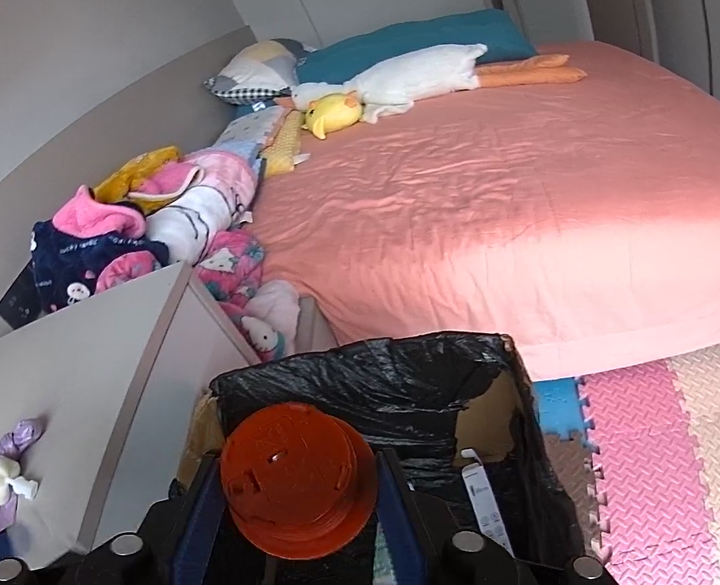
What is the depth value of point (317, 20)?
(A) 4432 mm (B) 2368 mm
(B) 2368 mm
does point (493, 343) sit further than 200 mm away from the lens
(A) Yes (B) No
(A) Yes
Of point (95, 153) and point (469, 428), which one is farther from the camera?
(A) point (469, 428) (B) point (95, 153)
(B) point (95, 153)
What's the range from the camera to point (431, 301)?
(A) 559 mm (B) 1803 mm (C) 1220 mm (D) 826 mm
(D) 826 mm
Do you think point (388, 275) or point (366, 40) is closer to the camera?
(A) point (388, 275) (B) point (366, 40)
(A) point (388, 275)
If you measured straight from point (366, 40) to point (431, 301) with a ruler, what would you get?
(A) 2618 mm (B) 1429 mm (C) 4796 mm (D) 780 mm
(B) 1429 mm
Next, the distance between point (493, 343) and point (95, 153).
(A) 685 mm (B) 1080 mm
(B) 1080 mm
